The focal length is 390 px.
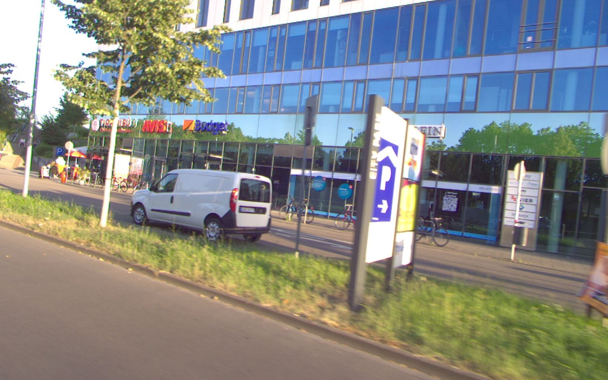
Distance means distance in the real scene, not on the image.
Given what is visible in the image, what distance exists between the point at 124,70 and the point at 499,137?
14675mm

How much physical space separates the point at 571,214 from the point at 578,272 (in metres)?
4.16

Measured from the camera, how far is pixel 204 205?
33.3ft

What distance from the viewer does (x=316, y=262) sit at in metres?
8.51

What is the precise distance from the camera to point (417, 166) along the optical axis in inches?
293

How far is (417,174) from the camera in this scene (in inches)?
294

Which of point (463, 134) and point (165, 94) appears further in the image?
point (463, 134)

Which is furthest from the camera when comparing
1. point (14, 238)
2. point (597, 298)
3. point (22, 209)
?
point (22, 209)

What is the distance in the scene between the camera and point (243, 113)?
24.3 metres

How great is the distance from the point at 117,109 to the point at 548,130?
15788 millimetres

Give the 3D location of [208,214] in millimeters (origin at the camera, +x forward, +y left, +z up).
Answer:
(10058, 2502, -623)

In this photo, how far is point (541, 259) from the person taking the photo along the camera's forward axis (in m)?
14.1

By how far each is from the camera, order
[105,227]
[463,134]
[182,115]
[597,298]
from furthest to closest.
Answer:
[182,115] > [463,134] > [105,227] > [597,298]

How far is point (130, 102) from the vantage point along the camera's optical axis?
9439 mm

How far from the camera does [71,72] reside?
1022 cm

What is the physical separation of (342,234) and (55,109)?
53.9 metres

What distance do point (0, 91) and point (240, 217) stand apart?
12605mm

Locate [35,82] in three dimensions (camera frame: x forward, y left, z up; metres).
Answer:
(12.69, 8.85, 3.43)

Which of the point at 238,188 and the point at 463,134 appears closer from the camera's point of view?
the point at 238,188

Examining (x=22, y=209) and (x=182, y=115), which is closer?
(x=22, y=209)

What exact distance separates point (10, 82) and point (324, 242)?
47.7 feet

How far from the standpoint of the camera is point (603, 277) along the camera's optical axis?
5.17m

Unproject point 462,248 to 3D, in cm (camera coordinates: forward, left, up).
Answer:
(1498, -610, -216)
